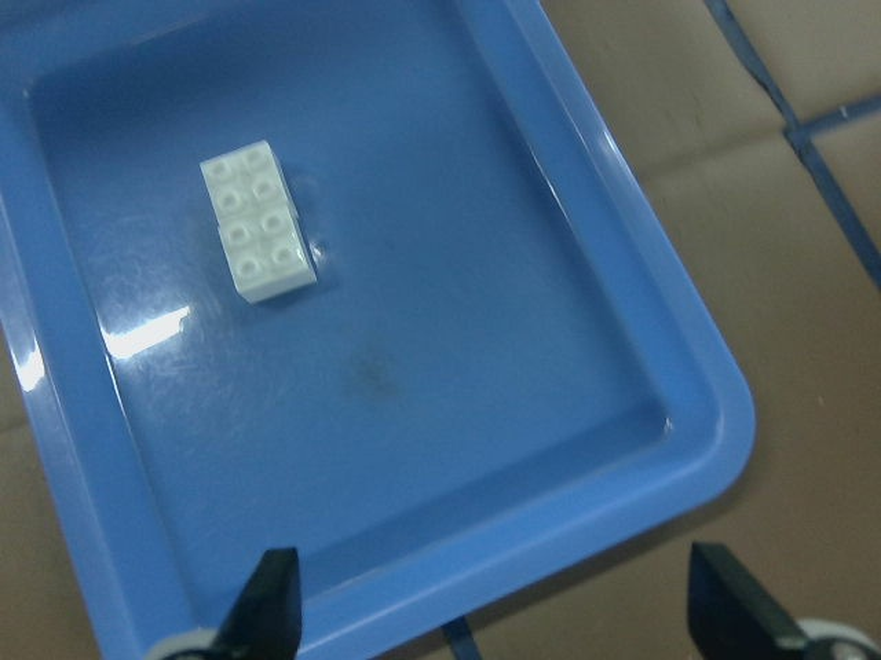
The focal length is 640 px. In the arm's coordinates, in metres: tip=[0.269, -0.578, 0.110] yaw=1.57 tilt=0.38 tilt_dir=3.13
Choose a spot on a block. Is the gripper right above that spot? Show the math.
Block: pixel (258, 220)
Going straight down, the gripper lands at: (475, 539)
Gap right in the picture ≈ -0.091 m
Gap up in the picture ≈ 0.136 m
Picture right, in the arm's axes = (cos(yaw), sin(yaw)) = (cos(1.57), sin(1.57)) = (0.001, 1.000)
Picture up, in the arm's axes = (-sin(yaw), cos(yaw)) = (-1.000, 0.001)
Move = gap right × picture right + gap up × picture up = -0.091 × (0.001, 1.000) + 0.136 × (-1.000, 0.001) = (-0.136, -0.091) m
New position = tip + move = (0.269, -0.578) + (-0.136, -0.091) = (0.133, -0.669) m
Length of the move = √((-0.136)² + (-0.091)²) = 0.164 m
Lined up (within 0.02 m)? 0.164 ≥ 0.02, so no
